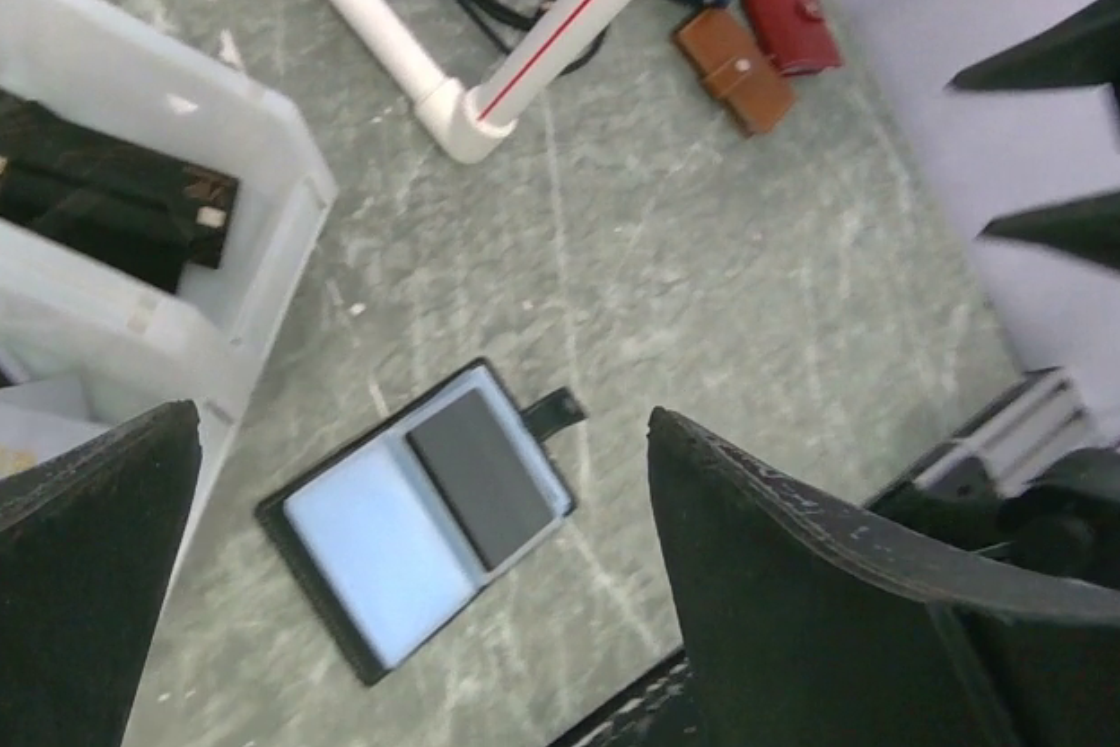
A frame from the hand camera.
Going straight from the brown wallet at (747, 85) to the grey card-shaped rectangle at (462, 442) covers 38.4 cm.
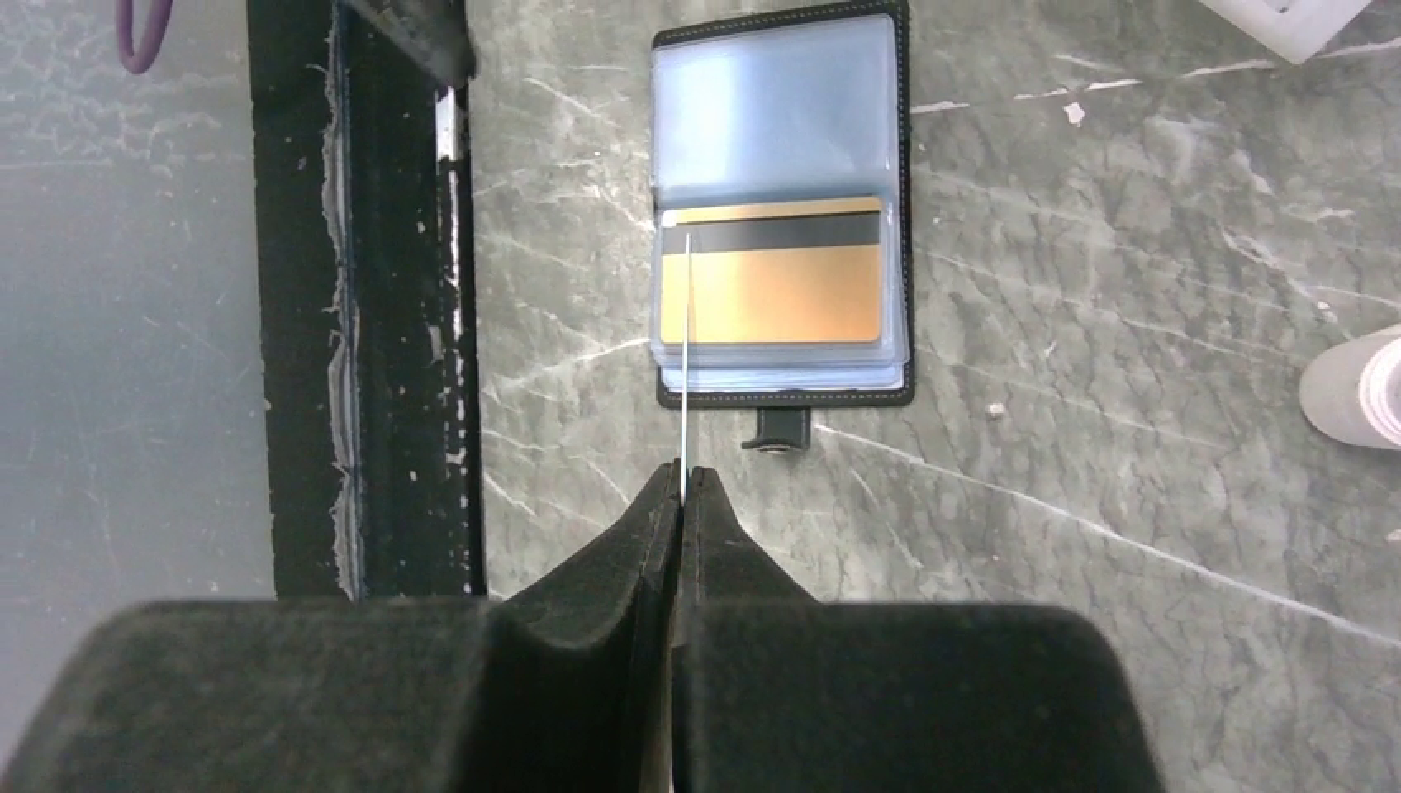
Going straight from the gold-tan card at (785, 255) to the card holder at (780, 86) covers 6.5 cm.
